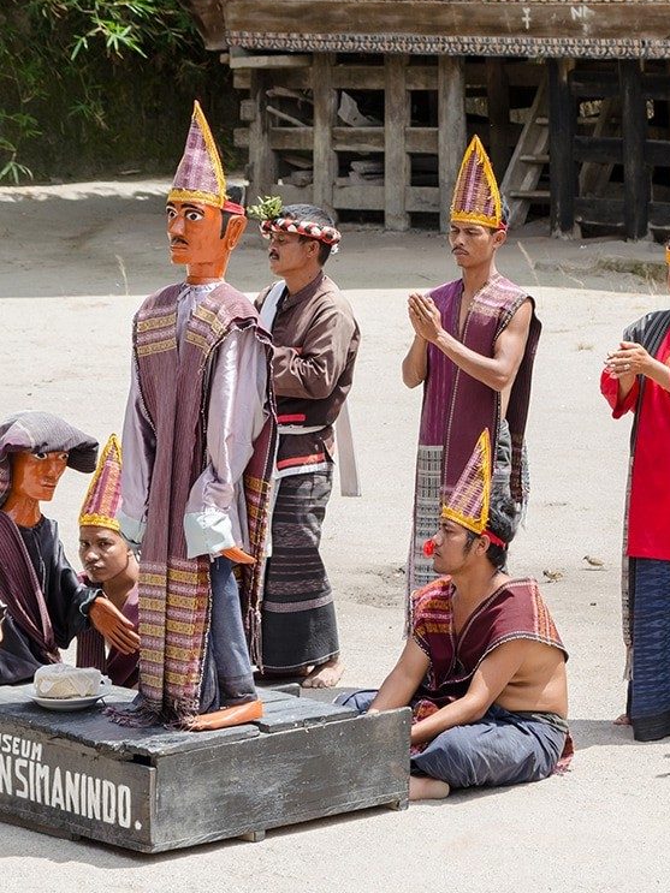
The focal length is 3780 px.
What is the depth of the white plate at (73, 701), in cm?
1018.3
